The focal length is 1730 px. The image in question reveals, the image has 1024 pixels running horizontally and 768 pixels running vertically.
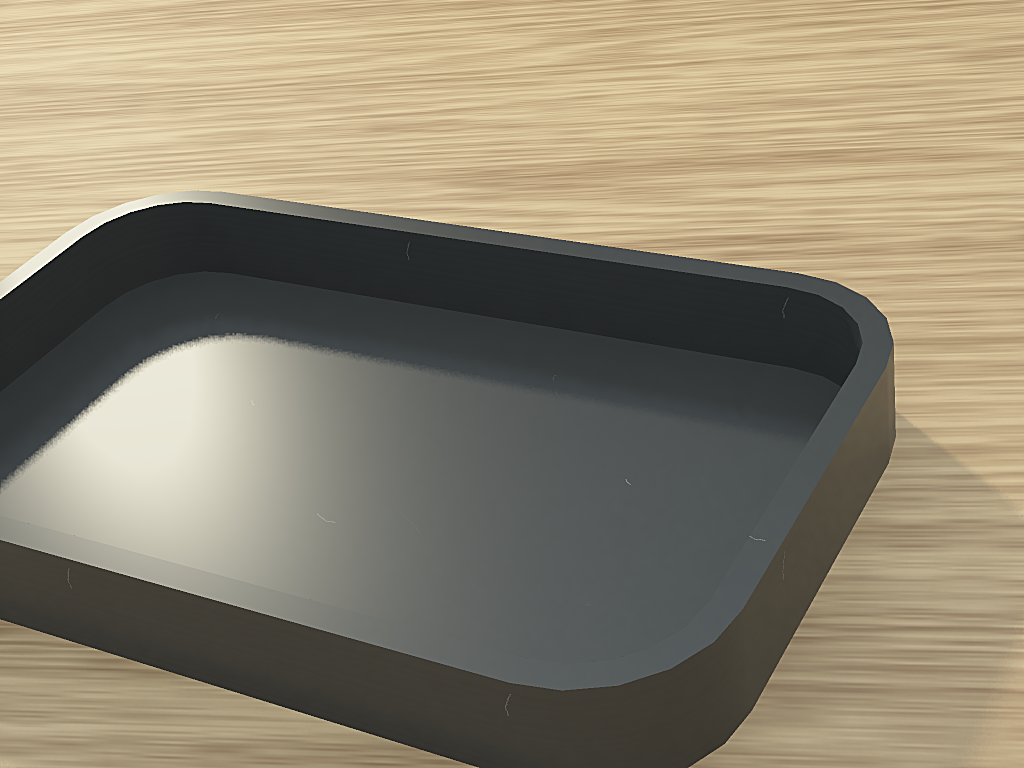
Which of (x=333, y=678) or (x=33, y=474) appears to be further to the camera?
(x=33, y=474)

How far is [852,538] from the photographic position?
1.174 ft

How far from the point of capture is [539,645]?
1.117 feet

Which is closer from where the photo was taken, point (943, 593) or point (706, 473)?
point (943, 593)

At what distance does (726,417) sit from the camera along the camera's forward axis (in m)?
0.394

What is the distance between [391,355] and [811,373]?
0.347ft

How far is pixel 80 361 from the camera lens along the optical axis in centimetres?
45.6

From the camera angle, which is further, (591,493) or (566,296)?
(566,296)

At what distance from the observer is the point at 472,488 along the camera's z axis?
386 millimetres

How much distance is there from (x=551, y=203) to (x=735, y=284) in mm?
108

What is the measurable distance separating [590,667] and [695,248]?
18.8 centimetres

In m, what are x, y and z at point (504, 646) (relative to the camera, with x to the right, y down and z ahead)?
(-0.001, 0.052, 0.342)

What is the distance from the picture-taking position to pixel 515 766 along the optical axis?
0.314 metres

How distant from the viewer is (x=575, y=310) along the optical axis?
1.408 feet

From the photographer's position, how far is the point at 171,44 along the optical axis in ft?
2.106

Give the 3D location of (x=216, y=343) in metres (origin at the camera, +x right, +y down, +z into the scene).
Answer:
(-0.078, -0.011, 0.453)

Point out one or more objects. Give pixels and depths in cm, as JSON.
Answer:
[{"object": "tray", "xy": [433, 470], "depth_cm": 39.3}]

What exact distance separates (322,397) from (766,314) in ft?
0.361
